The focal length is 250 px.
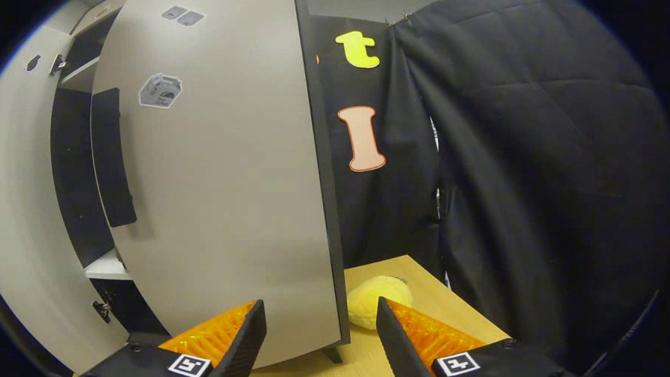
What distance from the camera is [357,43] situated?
905 millimetres

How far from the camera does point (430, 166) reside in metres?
0.95

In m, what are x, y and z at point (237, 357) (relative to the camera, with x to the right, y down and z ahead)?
(-0.042, 0.084, 0.072)

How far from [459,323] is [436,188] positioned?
64.0 cm

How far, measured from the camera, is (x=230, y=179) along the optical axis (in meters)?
0.22

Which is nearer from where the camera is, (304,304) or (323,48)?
(304,304)

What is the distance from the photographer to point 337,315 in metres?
0.33

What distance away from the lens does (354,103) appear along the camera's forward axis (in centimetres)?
91.5

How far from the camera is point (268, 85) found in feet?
0.75

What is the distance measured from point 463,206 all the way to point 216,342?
0.98 m

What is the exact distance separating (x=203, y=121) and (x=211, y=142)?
26 mm

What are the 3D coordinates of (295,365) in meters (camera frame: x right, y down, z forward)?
(-0.078, 0.433, 0.375)

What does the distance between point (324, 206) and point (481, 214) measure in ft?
2.41

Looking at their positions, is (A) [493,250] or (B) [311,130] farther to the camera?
(A) [493,250]

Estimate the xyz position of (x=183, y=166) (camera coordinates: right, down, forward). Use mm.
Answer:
(-144, -26, 194)

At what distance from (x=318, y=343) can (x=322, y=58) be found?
3.459 feet

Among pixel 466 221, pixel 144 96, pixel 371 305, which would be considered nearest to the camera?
pixel 144 96

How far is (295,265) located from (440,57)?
97.9cm

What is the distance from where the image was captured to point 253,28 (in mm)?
204

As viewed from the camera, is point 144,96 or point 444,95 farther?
point 444,95

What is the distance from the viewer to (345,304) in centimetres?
33.6

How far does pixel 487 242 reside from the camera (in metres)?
0.74

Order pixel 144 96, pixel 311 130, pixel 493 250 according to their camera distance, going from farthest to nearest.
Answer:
pixel 493 250, pixel 311 130, pixel 144 96
